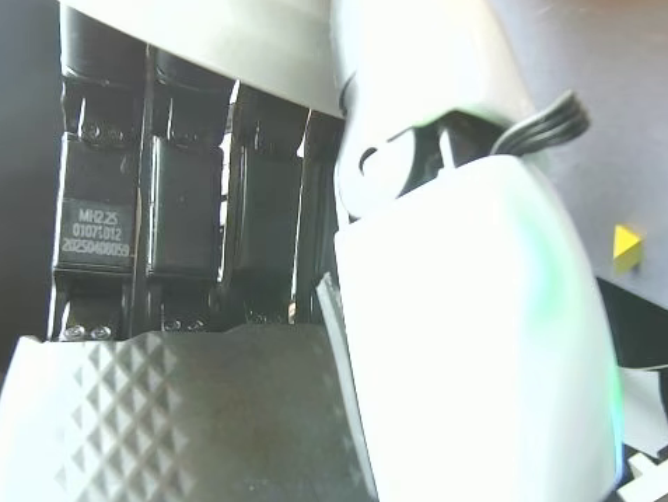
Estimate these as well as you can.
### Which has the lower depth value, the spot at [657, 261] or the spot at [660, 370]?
the spot at [657, 261]

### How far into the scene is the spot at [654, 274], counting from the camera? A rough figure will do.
0.39 m

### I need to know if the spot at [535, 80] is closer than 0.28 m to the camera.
no

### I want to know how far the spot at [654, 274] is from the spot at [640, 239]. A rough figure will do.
0.04 m

